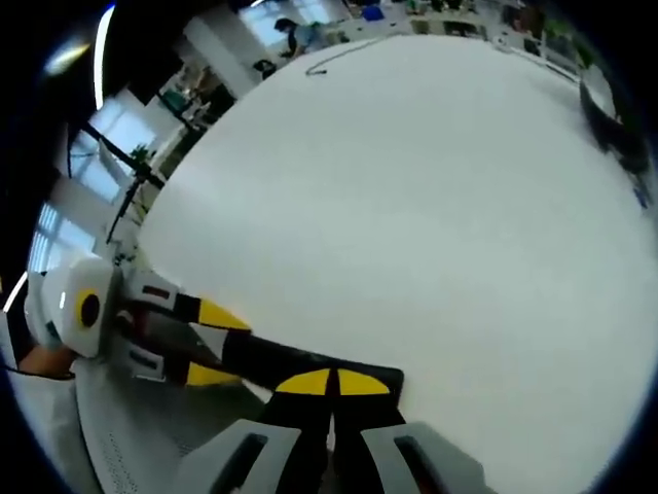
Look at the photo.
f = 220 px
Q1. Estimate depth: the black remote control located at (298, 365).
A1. 14cm

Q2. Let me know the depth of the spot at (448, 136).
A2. 18cm

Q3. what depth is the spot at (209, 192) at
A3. 33cm

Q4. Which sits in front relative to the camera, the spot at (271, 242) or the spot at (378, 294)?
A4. the spot at (378, 294)

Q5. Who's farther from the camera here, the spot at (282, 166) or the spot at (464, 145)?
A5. the spot at (282, 166)

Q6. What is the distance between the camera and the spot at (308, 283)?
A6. 18cm

